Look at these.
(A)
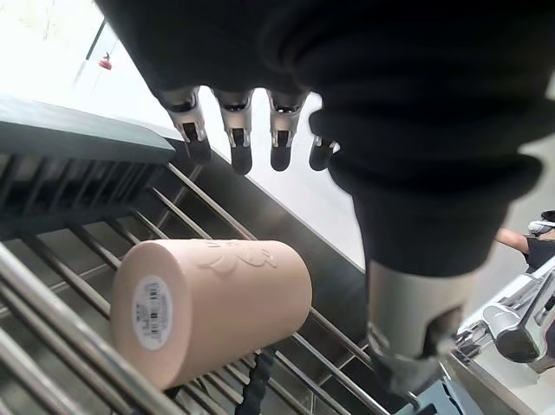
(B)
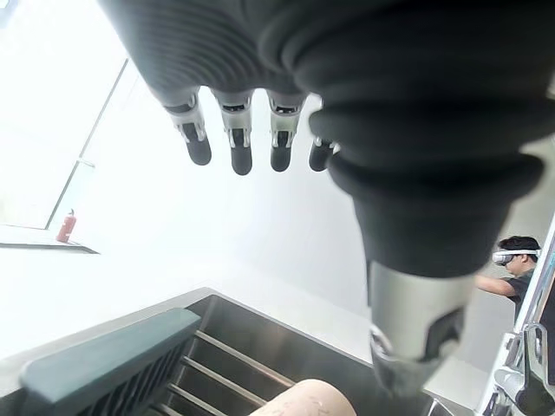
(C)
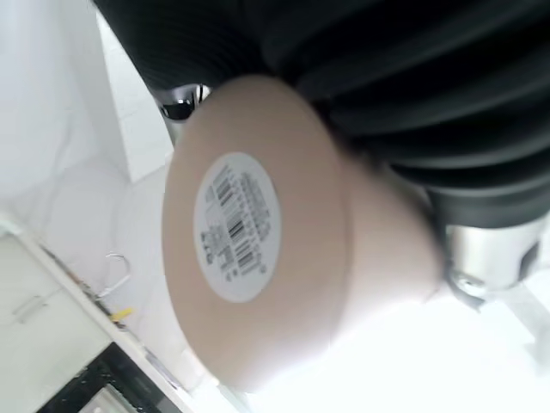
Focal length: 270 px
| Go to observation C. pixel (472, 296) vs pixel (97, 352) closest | Pixel (472, 296) |
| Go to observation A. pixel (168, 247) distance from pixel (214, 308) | 3.7 cm |
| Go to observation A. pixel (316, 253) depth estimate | 36.3 cm |
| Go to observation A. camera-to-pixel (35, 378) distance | 7.7 cm |
